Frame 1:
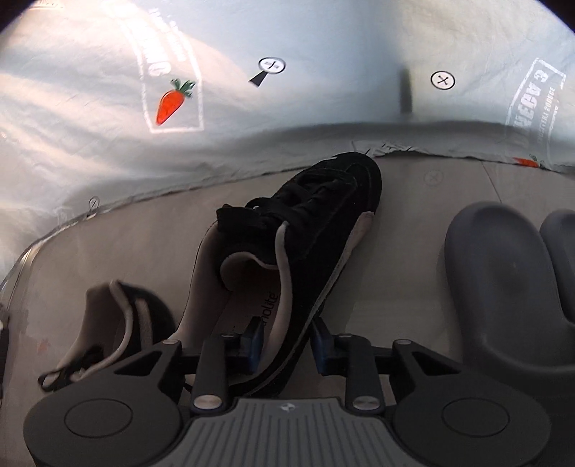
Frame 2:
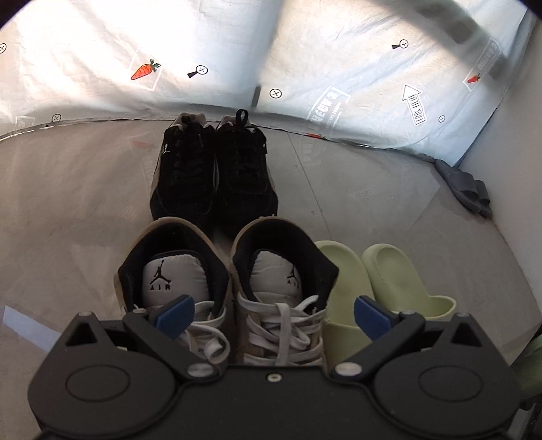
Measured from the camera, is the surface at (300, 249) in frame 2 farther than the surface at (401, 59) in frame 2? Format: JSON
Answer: {"result": false}
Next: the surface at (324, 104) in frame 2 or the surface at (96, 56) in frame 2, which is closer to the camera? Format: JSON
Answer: {"result": "surface at (96, 56) in frame 2"}
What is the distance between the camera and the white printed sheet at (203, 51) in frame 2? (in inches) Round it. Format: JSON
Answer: {"result_in": 17}
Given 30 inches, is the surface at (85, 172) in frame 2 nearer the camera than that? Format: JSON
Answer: {"result": true}
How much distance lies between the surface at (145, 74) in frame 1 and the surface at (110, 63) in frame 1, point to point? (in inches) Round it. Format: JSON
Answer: {"result_in": 2}
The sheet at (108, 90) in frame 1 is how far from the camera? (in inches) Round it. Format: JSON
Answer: {"result_in": 10}
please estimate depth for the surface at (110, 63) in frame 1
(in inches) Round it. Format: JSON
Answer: {"result_in": 8}
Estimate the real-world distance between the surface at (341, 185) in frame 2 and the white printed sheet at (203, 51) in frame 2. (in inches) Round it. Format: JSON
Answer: {"result_in": 17}
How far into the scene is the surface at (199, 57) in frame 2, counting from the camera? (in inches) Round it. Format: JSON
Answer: {"result_in": 17}
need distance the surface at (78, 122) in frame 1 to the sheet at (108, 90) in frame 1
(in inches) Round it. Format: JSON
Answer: {"result_in": 3}
